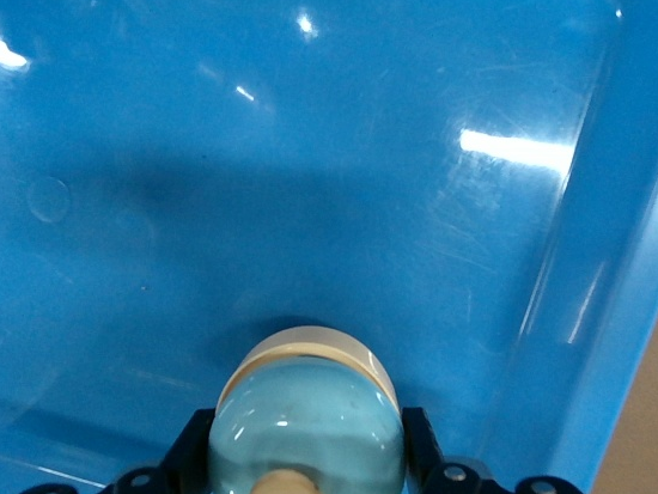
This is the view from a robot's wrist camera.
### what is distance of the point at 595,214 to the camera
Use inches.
5.3

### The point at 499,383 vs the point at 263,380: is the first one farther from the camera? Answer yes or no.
Yes.

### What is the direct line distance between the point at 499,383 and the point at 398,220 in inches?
2.6

